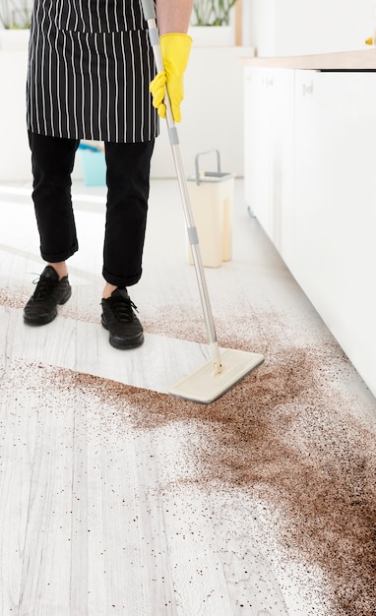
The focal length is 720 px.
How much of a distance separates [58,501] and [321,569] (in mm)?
462

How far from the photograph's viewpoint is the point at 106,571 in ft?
3.54

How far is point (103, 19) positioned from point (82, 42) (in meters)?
0.08

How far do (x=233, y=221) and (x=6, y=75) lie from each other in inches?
73.6

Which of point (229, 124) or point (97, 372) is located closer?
point (97, 372)

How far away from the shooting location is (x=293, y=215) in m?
2.12

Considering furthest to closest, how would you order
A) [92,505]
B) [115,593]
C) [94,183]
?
[94,183] > [92,505] > [115,593]

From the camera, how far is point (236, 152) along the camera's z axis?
438 cm

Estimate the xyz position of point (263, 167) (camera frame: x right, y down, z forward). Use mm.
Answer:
(276, -514, 2637)

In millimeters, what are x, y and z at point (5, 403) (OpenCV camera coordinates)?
(-405, 213, 1595)

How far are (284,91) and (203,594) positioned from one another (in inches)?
61.4

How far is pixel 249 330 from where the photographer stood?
1993 mm

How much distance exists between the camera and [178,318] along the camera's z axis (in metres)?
2.10

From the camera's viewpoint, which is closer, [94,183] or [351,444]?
[351,444]

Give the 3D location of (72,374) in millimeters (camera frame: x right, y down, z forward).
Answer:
(-279, 160, 1735)

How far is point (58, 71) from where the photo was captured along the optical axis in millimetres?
1822

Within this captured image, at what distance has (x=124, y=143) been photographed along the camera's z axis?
1822 millimetres

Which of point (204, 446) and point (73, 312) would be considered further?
point (73, 312)

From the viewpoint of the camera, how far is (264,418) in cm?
151

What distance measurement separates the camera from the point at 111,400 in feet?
5.25

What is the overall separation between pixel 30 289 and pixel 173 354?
753mm

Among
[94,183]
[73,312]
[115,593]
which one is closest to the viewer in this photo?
[115,593]

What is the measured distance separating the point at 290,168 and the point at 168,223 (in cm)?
119
